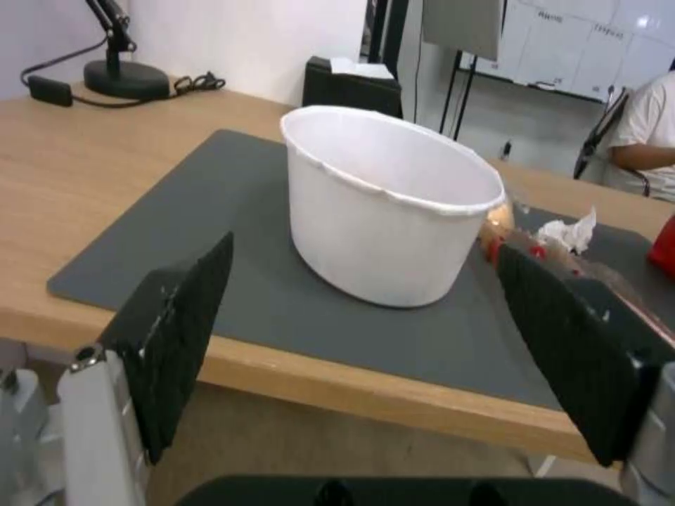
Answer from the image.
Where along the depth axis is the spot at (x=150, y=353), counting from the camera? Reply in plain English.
It's roughly 7.8 cm from the lens.

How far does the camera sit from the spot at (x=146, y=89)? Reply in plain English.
Estimated at 61.5 cm.

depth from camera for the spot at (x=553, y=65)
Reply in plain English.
Close to 250.9 cm.

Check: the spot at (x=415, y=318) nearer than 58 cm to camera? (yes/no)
Yes.

